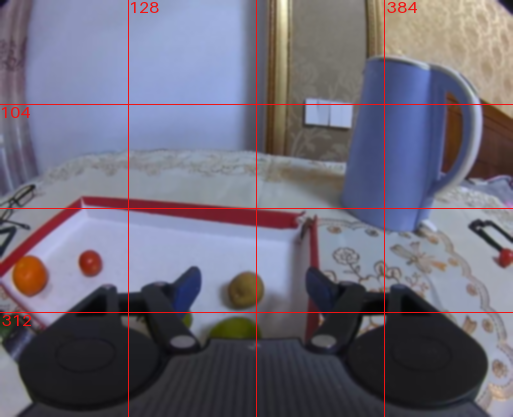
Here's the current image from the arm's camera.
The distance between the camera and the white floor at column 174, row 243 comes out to 25.1 centimetres.
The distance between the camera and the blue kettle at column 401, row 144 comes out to 24.2 centimetres.
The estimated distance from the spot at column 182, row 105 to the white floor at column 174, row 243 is 73.3 centimetres.
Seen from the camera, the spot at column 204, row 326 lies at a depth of 16.5 centimetres.
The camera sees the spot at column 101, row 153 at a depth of 63.3 centimetres.
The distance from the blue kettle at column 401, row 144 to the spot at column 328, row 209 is 13.9 centimetres.
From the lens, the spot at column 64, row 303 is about 16.2 centimetres away.
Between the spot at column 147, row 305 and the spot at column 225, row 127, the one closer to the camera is the spot at column 147, row 305.
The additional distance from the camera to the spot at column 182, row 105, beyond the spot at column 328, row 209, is 47.7 centimetres.
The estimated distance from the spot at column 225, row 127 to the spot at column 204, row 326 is 80.0 centimetres.
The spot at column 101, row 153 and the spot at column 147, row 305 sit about 74.6 centimetres from each other.
